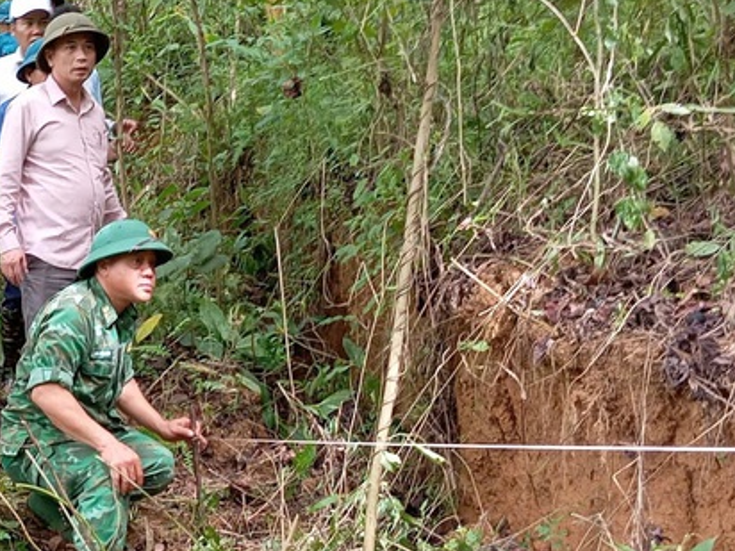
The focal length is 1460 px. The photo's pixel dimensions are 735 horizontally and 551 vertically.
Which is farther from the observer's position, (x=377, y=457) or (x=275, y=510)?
(x=275, y=510)

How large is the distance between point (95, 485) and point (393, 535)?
39.7 inches

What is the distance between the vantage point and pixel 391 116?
5821 millimetres

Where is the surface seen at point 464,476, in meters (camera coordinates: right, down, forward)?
(0.35, 0.74, 5.34)

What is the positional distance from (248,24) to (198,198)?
1117 millimetres

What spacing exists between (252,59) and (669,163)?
2.16 meters

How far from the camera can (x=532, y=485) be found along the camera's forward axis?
201 inches

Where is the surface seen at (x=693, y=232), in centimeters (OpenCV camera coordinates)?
(110, -14, 496)

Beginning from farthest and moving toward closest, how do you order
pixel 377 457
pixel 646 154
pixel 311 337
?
pixel 311 337, pixel 646 154, pixel 377 457

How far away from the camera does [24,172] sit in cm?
537

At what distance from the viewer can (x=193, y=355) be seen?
6188mm

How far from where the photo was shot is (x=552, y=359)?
4930 mm

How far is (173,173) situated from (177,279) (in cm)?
79

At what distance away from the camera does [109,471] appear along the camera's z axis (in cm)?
470

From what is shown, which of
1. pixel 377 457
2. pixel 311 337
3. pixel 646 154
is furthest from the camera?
pixel 311 337

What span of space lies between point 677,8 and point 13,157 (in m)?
2.47

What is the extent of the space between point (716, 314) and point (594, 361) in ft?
1.40

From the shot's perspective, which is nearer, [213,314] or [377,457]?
[377,457]

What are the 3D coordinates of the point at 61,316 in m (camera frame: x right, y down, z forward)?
(-0.97, 0.13, 4.62)

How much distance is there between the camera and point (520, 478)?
5.15 metres

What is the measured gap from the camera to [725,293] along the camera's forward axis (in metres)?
4.61

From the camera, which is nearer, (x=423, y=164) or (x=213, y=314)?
(x=423, y=164)

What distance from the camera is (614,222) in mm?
5135
